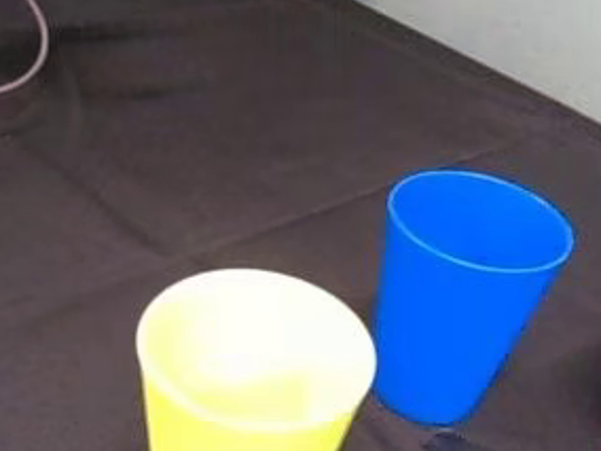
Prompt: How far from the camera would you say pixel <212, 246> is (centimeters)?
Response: 40 cm

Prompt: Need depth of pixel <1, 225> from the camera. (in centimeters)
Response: 38 cm

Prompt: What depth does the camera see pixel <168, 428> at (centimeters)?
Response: 21 cm

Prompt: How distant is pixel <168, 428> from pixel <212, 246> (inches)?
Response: 8 in

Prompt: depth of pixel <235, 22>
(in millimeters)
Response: 646 mm

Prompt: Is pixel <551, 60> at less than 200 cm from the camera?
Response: Yes

